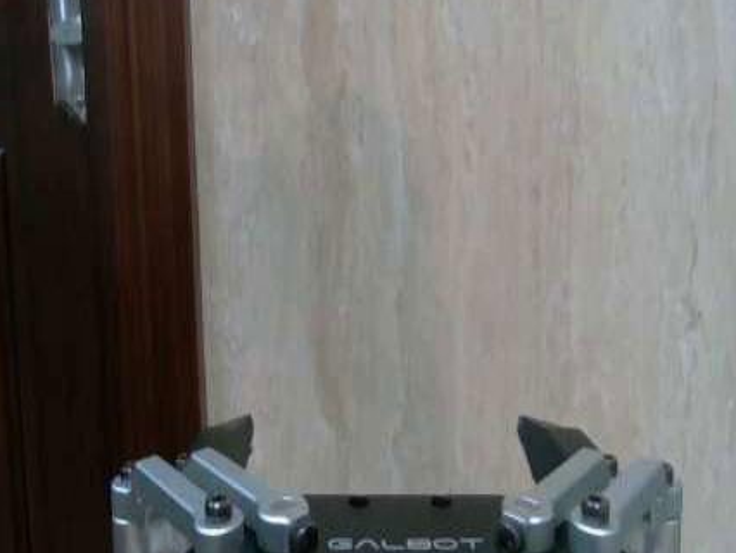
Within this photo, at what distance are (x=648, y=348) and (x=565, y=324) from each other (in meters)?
0.064

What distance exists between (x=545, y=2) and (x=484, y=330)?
0.577ft

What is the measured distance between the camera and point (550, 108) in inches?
15.19

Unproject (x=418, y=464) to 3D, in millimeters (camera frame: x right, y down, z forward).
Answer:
(36, 101, 406)

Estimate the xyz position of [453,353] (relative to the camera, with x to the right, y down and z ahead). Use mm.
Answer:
(61, 41, 399)

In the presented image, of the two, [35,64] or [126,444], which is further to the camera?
[35,64]

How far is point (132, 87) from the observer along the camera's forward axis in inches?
13.55

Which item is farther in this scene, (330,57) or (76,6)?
(76,6)

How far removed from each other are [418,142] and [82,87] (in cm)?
28.1

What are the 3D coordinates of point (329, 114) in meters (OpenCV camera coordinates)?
(-0.027, -0.083, 0.377)

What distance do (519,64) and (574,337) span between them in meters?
0.151

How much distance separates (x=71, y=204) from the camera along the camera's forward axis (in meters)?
0.464

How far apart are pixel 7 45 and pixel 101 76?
16.4 cm

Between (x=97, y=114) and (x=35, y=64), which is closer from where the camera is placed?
(x=97, y=114)

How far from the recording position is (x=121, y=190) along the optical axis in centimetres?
35.2

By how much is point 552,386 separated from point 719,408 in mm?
128

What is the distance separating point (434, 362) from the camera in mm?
399

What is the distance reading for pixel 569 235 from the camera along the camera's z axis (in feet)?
1.299

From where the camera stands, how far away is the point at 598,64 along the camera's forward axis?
1.263 ft

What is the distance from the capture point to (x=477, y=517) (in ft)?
0.456

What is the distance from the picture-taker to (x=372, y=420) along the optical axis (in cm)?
40.0
